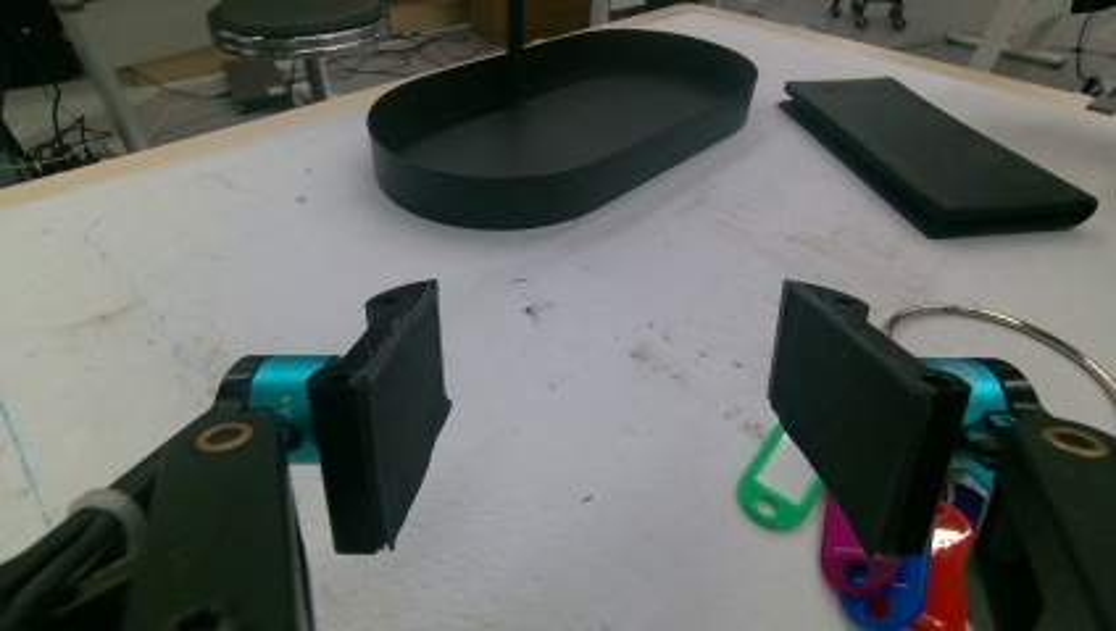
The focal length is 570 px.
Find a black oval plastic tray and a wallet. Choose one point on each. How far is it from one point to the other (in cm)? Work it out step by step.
Black oval plastic tray: pixel (522, 138), depth ≈ 37.9 cm
Wallet: pixel (967, 190), depth ≈ 31.2 cm
Difference in the image plane ≈ 25.4 cm
Depth difference = 37.9 - 31.2 = 6.7 cm
Distance = √(difference in the image plane² + depth difference²) = √(25.4² + 6.7²) = 26.3 cm
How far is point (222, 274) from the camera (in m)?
0.261
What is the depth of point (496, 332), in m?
0.237
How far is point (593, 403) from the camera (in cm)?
21.1
